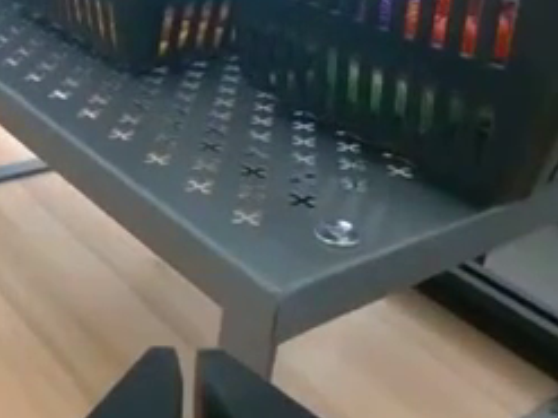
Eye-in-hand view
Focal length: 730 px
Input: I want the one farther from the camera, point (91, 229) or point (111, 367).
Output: From the camera's viewpoint, the farther of point (91, 229) and point (111, 367) is point (91, 229).
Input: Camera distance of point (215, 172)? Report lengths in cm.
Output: The camera sees point (215, 172) at a depth of 16.6 centimetres.
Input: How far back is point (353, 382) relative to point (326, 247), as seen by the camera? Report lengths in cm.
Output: Point (353, 382) is more remote from the camera than point (326, 247) by 17.5 centimetres.
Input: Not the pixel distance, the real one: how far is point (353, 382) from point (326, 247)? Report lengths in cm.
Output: The estimated distance from point (326, 247) to point (353, 382) is 18.9 centimetres.
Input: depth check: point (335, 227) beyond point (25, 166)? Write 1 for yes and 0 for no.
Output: 0
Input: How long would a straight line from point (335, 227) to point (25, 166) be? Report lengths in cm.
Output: Between point (335, 227) and point (25, 166), the distance is 33.2 centimetres.
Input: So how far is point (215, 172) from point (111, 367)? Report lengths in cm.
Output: The segment joining point (215, 172) and point (111, 367) has a length of 16.2 centimetres.
